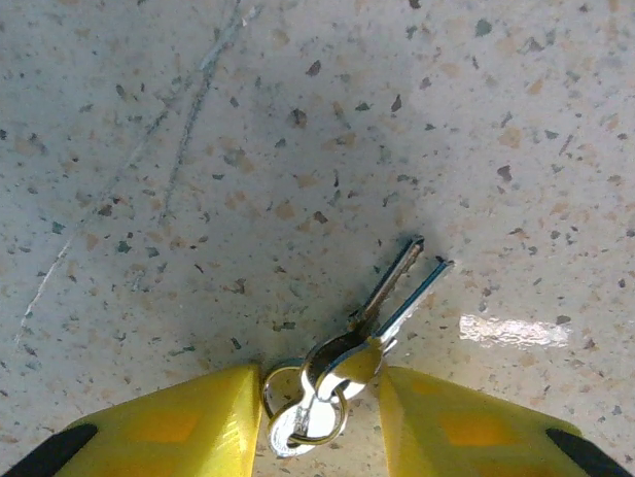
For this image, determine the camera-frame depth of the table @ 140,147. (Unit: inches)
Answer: 3
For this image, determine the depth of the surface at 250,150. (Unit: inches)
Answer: 3
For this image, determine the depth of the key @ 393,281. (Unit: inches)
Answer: 3
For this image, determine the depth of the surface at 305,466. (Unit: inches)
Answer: 4
